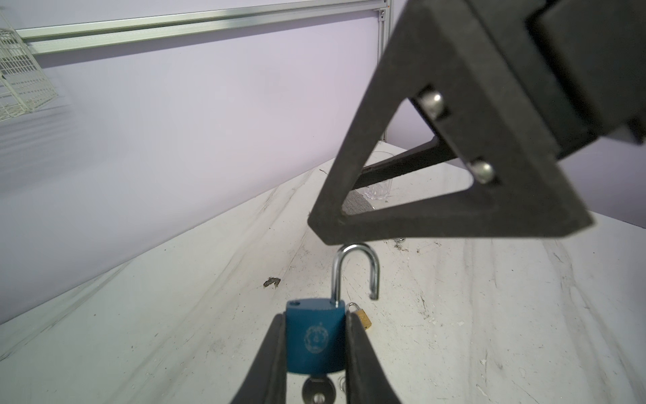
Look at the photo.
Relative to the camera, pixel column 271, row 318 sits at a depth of 37.1 cm.
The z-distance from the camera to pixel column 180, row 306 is 40.9 cm.
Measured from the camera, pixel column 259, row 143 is 62.1 cm away.
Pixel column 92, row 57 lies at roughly 38.7 cm from the camera.
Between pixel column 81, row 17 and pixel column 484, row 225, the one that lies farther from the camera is pixel column 81, row 17.
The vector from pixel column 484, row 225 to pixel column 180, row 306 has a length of 48.3 cm.
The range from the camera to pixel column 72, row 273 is 48.7 cm.
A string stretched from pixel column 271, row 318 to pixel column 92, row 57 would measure 50.9 cm.
